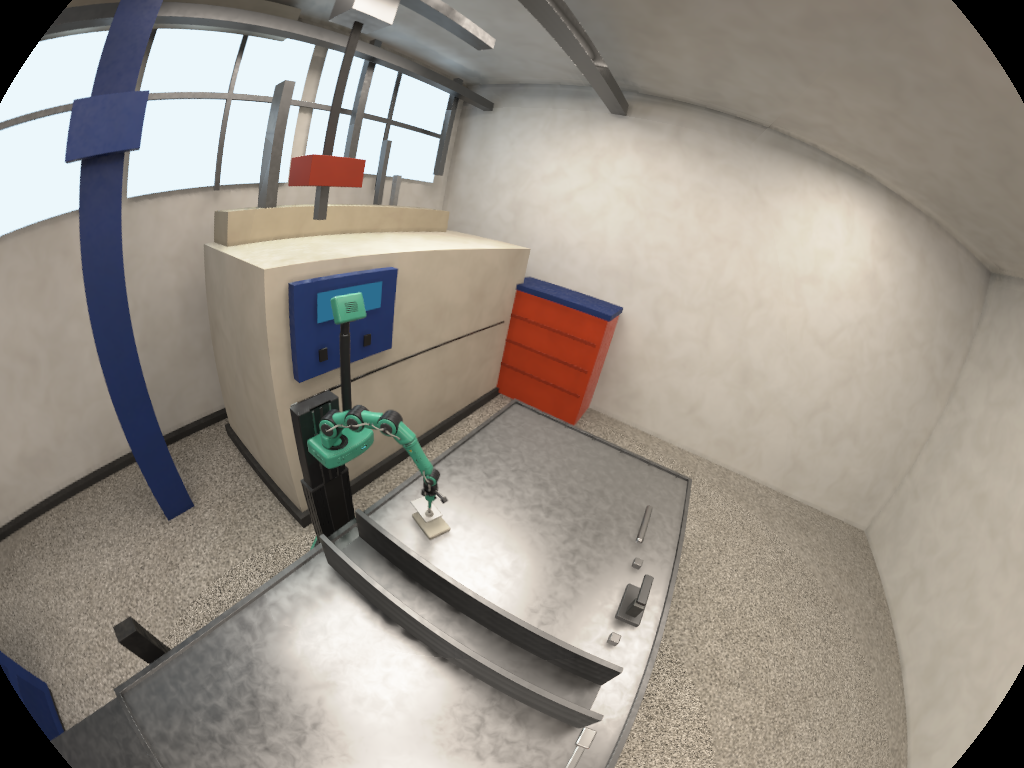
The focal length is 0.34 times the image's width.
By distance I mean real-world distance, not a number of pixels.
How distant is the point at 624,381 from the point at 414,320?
295.8cm

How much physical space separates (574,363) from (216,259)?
368.7cm

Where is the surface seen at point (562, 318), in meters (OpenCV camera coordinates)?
(0.570, -0.740, 3.902)

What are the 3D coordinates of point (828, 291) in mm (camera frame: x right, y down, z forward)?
(3684, -1077, 2824)

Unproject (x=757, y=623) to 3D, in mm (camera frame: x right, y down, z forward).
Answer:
(2160, 2107, 2050)

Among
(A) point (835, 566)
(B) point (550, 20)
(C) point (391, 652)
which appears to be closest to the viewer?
(C) point (391, 652)

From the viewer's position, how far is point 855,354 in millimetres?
2819

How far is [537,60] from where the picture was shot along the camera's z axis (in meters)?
2.837

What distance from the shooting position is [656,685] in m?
1.638

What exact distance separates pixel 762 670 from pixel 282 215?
5337 millimetres

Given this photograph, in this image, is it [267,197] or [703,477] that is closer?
[267,197]

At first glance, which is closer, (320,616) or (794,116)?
(320,616)

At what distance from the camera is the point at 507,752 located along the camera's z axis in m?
0.763

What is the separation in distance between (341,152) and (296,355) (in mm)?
2812

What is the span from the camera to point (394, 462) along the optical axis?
312.1cm

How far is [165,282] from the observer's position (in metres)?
1.989

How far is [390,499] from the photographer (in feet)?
5.816

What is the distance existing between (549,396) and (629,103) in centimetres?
390.3

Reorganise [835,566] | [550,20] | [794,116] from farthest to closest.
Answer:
[835,566], [794,116], [550,20]

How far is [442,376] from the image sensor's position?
340.6 cm

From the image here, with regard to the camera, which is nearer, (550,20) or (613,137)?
(550,20)

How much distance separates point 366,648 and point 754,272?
183.97 inches

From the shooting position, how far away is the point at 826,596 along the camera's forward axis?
221.0cm
